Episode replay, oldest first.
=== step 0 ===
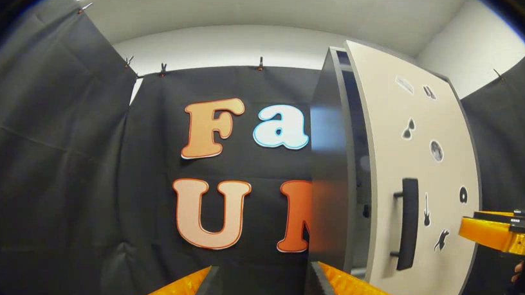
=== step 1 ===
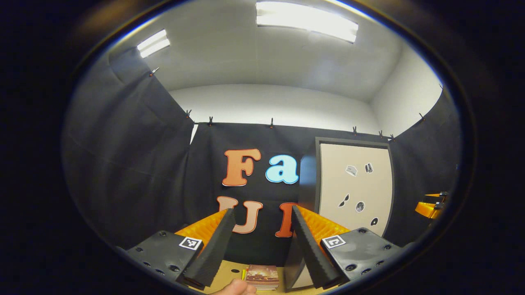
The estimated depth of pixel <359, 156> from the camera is 42.1 centimeters.
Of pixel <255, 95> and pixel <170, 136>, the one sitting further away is pixel <255, 95>.
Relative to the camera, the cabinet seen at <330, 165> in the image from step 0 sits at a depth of 42.2 centimeters.
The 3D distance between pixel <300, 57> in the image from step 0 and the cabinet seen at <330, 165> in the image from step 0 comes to 154.8 centimeters.
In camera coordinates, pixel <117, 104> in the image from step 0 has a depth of 79.3 centimeters.
